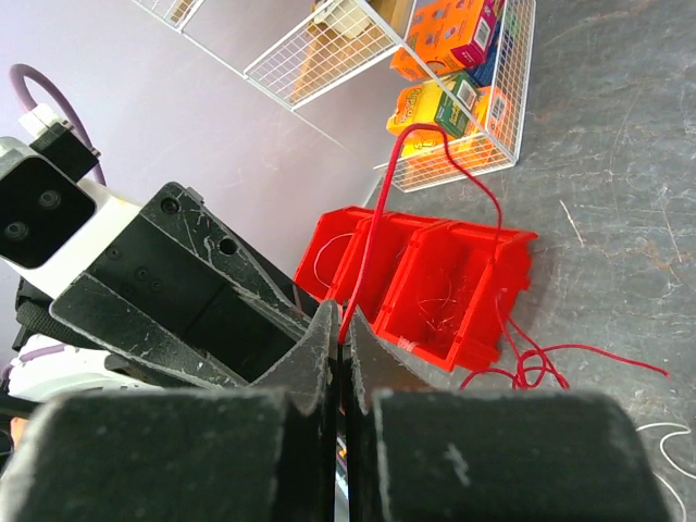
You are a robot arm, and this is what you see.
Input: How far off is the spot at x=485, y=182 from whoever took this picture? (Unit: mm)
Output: 592 millimeters
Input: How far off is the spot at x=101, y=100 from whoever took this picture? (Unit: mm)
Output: 596 millimeters
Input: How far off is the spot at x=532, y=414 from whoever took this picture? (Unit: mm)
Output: 33 millimeters
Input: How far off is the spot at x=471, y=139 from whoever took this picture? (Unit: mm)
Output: 545 millimeters
